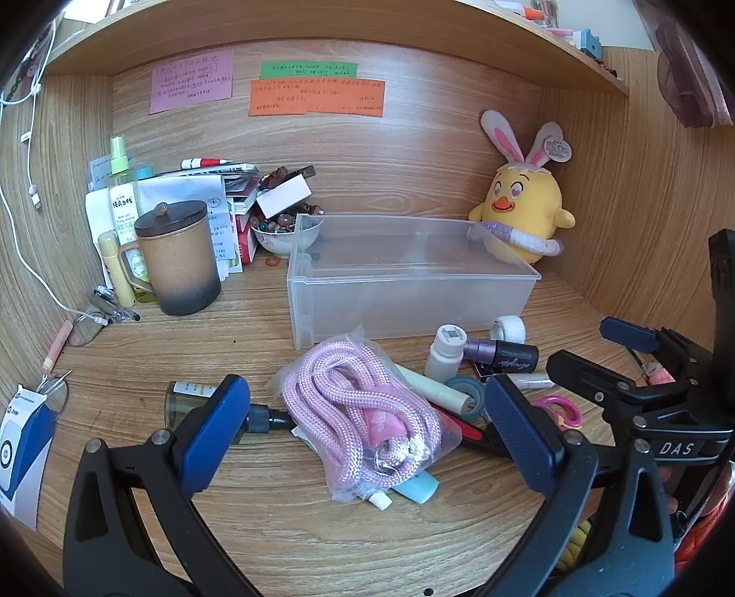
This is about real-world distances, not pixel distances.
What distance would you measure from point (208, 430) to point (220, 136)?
440mm

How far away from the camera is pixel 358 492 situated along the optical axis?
13.6cm

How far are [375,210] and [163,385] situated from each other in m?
0.41

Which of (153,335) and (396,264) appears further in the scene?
(396,264)

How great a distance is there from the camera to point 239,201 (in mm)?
322

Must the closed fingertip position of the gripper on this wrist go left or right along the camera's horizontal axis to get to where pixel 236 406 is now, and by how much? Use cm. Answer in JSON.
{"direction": "left", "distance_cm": 4.9}

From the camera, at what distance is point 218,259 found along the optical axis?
346 mm

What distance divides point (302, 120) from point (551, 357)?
0.44m

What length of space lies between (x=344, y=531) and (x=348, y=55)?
54.5cm

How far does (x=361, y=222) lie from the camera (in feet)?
1.19

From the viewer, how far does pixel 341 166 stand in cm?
42.3

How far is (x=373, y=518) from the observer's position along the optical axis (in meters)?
0.14

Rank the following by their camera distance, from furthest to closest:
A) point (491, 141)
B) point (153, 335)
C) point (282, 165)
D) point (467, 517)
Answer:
point (491, 141) > point (282, 165) > point (153, 335) > point (467, 517)

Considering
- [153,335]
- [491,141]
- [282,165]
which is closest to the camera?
[153,335]

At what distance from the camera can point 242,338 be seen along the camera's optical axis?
0.867ft

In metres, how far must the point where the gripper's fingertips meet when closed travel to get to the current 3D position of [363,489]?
0.08

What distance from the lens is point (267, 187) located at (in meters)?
0.36

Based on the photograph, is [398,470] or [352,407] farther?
[352,407]

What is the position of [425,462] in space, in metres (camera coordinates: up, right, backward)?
(-0.096, 0.034, -0.142)

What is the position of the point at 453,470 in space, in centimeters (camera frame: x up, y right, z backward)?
(-12.4, 6.1, -16.8)

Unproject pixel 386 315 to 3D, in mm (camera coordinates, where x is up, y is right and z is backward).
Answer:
(-17, 17, -260)

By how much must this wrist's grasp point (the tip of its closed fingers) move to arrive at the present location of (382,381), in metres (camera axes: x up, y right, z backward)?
(-0.022, 0.011, -0.055)

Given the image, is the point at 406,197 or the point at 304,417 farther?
the point at 406,197

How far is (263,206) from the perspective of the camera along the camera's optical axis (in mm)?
355

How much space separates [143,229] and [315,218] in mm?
212

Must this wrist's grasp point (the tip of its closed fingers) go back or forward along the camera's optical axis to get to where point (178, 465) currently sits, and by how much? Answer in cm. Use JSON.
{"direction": "back", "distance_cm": 7.6}

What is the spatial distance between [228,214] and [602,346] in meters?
0.53
